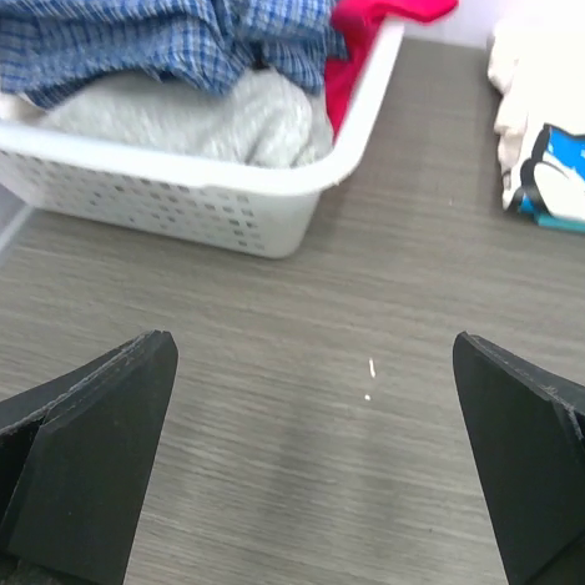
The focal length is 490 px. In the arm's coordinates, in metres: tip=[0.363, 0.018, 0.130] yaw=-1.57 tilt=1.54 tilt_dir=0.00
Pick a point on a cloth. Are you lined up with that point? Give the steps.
Cloth: pixel (56, 36)
Where the gripper would land, going straight down: (312, 468)
Gap right in the image ≈ -0.124 m
Gap up in the image ≈ 0.159 m
Image right, in the arm's axes = (cos(yaw), sin(yaw)) = (cos(-1.57), sin(-1.57)) = (0.001, -1.000)
Image up, in the arm's axes = (-sin(yaw), cos(yaw)) = (1.000, 0.001)
Move = gap right × image right + gap up × image up = -0.124 × (0.001, -1.000) + 0.159 × (1.000, 0.001) = (0.159, 0.124) m
New position = tip + move = (0.363, 0.018) + (0.159, 0.124) = (0.522, 0.142) m
Length of the move = √(0.159² + 0.124²) = 0.202 m
Lined up (within 0.02 m)? 0.202 ≥ 0.02, so no
